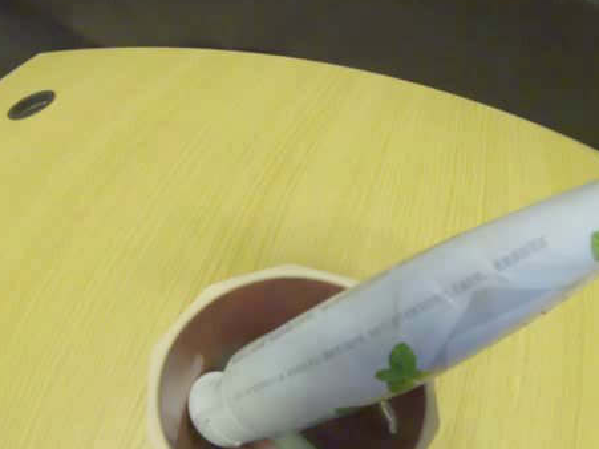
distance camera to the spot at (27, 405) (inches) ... 7.0
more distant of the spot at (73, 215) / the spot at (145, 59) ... spot at (145, 59)
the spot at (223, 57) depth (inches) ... 17.2
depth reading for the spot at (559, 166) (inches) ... 12.7
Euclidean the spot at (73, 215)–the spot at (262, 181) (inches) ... 5.1
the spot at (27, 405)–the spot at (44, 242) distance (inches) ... 4.9
